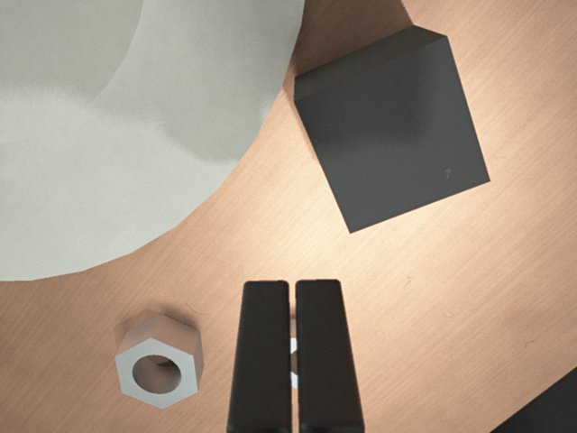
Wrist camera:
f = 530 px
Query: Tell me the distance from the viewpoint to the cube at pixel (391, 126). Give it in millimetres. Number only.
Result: 147
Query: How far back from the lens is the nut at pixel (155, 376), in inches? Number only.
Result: 9.1
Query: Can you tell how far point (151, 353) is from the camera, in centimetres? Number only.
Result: 21.3
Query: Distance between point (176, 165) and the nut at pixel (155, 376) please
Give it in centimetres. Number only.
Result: 10.0
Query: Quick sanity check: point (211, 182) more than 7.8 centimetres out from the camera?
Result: yes
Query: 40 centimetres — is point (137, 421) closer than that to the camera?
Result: yes
